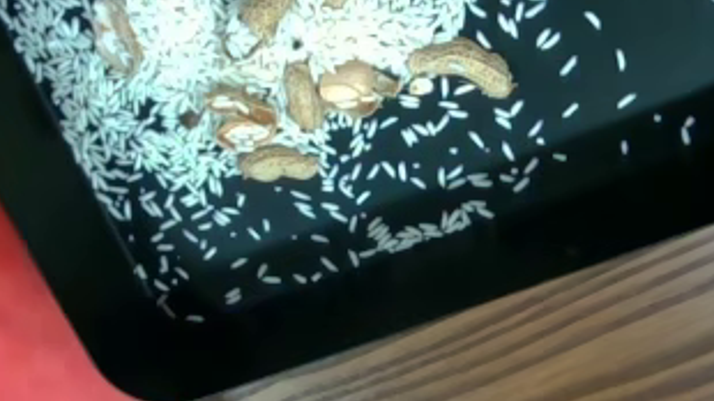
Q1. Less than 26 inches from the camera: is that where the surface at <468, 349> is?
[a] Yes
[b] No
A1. [a]

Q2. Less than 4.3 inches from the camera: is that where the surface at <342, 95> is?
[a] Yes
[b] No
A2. [b]

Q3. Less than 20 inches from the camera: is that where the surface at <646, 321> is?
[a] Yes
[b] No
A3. [a]

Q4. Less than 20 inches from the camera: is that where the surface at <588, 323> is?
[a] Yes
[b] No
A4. [a]

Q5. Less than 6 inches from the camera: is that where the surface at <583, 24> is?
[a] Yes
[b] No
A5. [b]

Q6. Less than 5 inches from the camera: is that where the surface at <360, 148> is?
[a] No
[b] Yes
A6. [a]

